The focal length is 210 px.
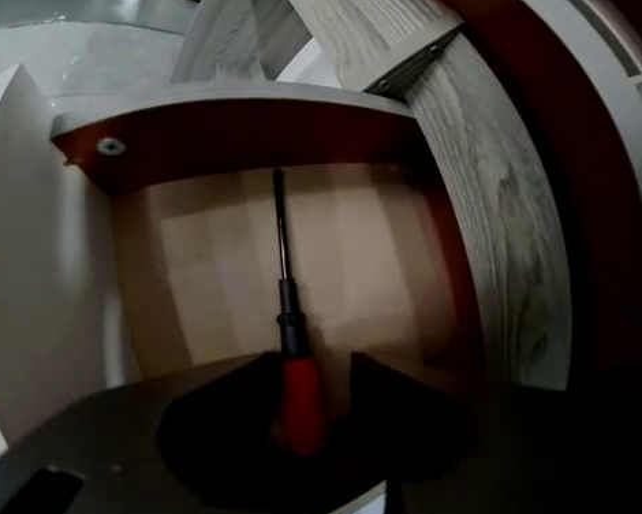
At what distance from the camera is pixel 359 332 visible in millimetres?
99

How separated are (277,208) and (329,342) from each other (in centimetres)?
6.6

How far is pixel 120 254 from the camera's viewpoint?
0.061 metres

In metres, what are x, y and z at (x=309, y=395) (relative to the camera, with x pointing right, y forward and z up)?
(-0.005, 0.087, -0.066)

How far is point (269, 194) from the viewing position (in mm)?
90

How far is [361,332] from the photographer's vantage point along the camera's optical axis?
99 millimetres

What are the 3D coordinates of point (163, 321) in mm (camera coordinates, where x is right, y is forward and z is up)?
(-60, 65, -25)

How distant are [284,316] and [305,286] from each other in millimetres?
19

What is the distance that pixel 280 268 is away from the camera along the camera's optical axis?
88mm

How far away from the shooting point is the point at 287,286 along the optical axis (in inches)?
3.48

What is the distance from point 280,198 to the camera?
0.089 meters

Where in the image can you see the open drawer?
(383, 253)

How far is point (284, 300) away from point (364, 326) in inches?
1.65

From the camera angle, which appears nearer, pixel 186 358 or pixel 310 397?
pixel 186 358

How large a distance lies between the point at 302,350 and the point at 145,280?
0.246ft

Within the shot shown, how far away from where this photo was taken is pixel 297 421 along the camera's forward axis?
0.277ft

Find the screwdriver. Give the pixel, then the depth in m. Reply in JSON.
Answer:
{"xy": [291, 376], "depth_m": 0.089}
